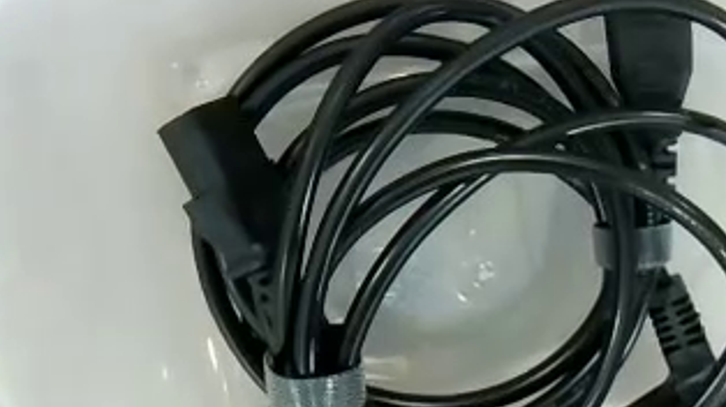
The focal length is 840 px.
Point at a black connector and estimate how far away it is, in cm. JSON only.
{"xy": [236, 209], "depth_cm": 19.4}
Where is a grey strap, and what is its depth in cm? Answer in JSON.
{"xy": [304, 401], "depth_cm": 19.2}
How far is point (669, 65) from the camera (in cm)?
19.9
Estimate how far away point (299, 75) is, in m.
0.206
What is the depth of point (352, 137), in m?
0.200
